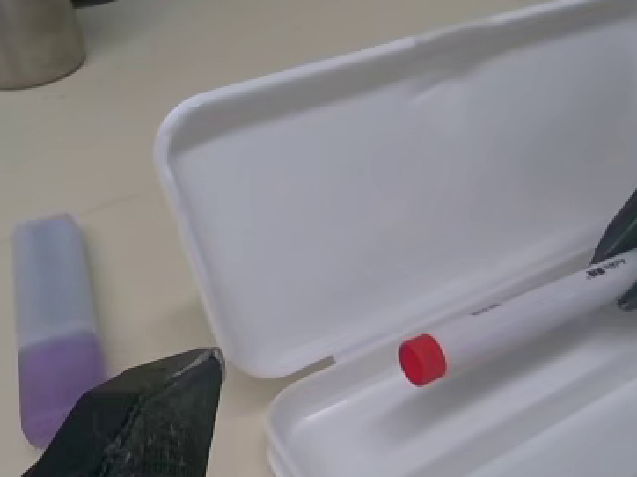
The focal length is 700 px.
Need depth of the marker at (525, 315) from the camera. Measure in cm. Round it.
21 centimetres
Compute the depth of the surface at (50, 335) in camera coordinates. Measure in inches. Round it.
10 inches
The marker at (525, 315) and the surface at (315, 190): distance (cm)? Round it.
7 centimetres
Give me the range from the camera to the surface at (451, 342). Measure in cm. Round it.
20 centimetres
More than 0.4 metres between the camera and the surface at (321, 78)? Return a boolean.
false
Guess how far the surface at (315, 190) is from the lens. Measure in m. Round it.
0.22 metres
